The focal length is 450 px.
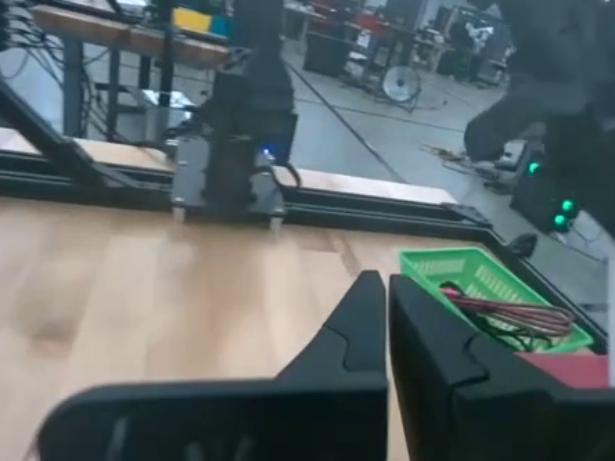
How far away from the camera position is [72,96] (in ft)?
5.434

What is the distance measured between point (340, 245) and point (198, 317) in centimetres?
20.9

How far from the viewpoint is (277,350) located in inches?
14.10

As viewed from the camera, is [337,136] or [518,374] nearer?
[518,374]

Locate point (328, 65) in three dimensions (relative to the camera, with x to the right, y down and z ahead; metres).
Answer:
(0.230, -1.703, 4.642)

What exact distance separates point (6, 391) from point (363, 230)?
398 millimetres

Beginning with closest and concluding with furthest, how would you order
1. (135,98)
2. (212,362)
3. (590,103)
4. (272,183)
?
(590,103), (212,362), (272,183), (135,98)

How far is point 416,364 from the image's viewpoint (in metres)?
0.078

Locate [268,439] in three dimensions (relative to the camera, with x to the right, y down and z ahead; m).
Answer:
(-0.003, 0.017, 0.037)

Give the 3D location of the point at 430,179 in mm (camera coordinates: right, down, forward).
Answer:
(927, -387, 3324)

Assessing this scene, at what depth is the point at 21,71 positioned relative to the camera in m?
1.644

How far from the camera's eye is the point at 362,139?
380.0 cm

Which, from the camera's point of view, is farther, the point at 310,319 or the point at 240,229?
the point at 240,229

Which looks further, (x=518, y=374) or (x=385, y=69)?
(x=385, y=69)

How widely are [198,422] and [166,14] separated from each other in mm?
1922

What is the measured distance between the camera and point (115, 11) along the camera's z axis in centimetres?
161.5

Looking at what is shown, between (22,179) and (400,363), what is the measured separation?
48.9 cm

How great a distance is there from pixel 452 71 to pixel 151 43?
3837 millimetres

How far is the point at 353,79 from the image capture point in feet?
15.385

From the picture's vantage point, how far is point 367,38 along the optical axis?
4529 millimetres

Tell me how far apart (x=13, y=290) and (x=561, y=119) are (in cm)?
39.4

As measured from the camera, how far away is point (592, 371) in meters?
0.335

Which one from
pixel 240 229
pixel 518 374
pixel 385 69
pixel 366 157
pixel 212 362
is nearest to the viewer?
pixel 518 374
